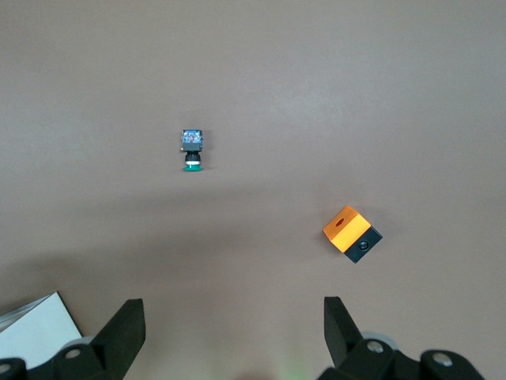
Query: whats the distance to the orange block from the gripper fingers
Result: Around 428 mm to the orange block.
